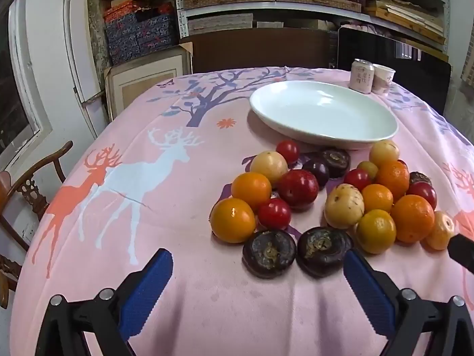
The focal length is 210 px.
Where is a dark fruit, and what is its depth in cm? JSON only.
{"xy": [269, 253], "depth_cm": 15.3}
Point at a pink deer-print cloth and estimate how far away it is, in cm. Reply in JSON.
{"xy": [225, 338], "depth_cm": 12.1}
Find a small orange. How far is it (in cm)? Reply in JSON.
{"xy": [392, 175], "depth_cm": 18.5}
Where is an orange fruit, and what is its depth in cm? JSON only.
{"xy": [413, 214], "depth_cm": 14.5}
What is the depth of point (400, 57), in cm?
86.4
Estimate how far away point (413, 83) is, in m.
0.96
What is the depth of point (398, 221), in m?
0.16
